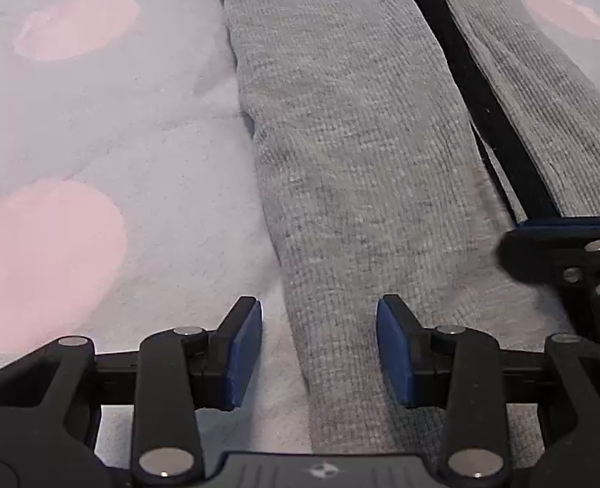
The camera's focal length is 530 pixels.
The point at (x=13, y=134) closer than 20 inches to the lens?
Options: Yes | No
Yes
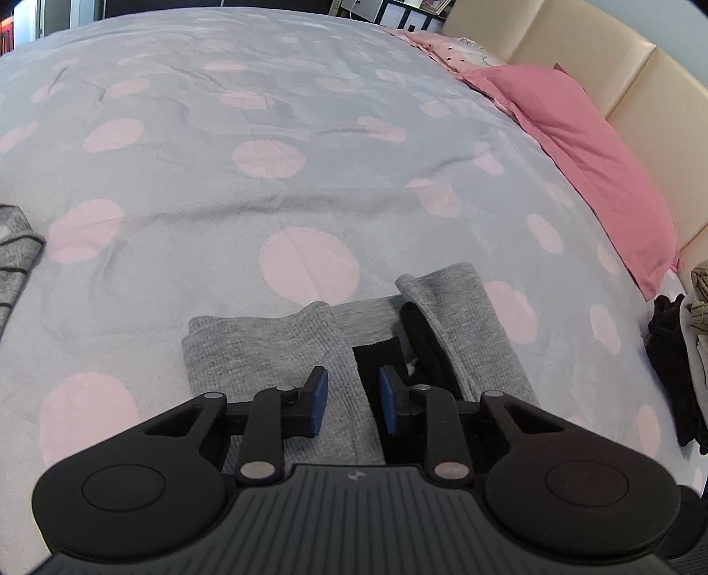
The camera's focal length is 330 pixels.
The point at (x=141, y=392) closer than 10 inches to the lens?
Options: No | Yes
Yes
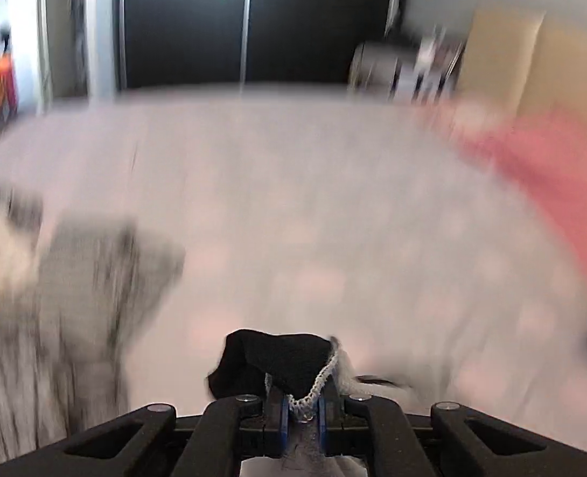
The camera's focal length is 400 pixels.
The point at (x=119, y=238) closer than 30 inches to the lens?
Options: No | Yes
Yes
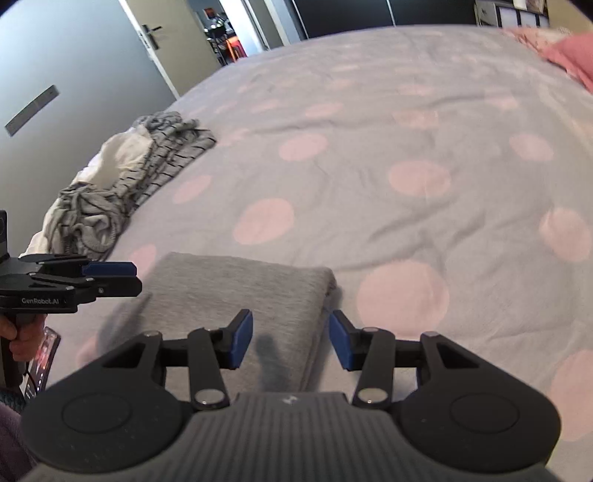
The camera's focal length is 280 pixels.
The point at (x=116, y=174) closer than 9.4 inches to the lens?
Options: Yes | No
No
